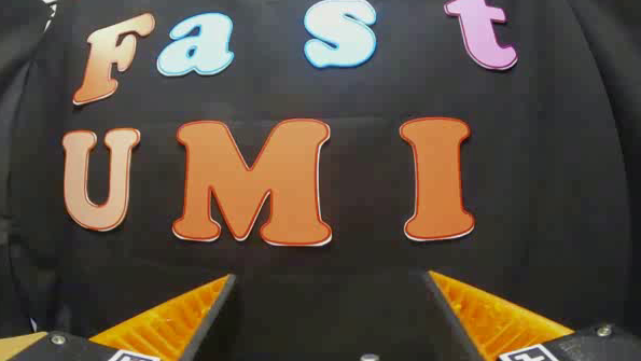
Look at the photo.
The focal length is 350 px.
Prompt: Estimate the distance between the camera and the spot at pixel (180, 1). Round it.
Response: 41 in

Prompt: Estimate the distance between the camera and the spot at pixel (475, 38). Round it.
Response: 37 in

Prompt: Estimate the distance between the camera and the spot at pixel (139, 57). Round it.
Response: 39 in

Prompt: Estimate the distance between the camera and the spot at pixel (481, 64). Round it.
Response: 36 in

Prompt: Estimate the distance between the camera and the spot at pixel (604, 91). Round it.
Response: 33 in

Prompt: Estimate the distance between the camera and the spot at pixel (297, 55). Round it.
Response: 36 in

Prompt: So how far away from us is the spot at pixel (134, 64) in this picture? Round it.
Response: 38 in

